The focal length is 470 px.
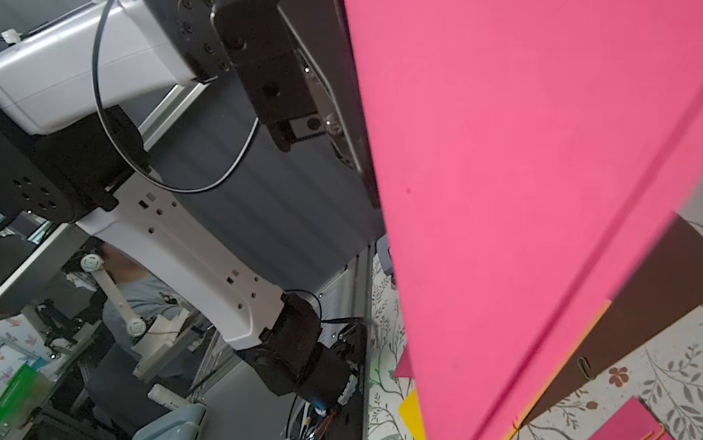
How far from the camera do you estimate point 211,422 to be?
908 millimetres

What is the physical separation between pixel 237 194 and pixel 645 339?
703mm

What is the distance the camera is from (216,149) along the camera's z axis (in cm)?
83.8

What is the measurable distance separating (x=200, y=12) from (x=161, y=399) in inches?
32.46

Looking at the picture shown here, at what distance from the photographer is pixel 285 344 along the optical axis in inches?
21.54

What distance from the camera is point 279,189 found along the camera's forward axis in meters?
0.87

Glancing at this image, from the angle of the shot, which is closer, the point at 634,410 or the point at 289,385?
the point at 634,410

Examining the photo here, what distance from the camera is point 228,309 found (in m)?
0.52

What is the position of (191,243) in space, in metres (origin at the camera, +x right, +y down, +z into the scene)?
(-0.149, 0.022, 0.497)

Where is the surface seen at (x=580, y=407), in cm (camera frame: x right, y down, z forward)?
(17.7, 13.5, 33.0)

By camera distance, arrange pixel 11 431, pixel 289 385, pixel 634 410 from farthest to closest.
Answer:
pixel 11 431 → pixel 289 385 → pixel 634 410

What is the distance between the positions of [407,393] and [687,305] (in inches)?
11.94

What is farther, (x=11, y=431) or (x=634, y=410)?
(x=11, y=431)

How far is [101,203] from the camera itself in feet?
1.48

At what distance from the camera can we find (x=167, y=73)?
0.34 meters

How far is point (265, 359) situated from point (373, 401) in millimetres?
131

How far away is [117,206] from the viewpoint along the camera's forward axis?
46.1cm

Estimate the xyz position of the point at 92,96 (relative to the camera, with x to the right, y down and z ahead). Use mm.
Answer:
(-178, -82, 380)

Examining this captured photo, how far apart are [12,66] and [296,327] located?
0.33 meters

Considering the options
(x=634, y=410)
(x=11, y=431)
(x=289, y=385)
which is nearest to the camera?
(x=634, y=410)

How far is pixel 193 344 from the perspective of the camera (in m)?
1.45

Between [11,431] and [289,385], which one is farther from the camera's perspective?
[11,431]

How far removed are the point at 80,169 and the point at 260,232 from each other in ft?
1.55
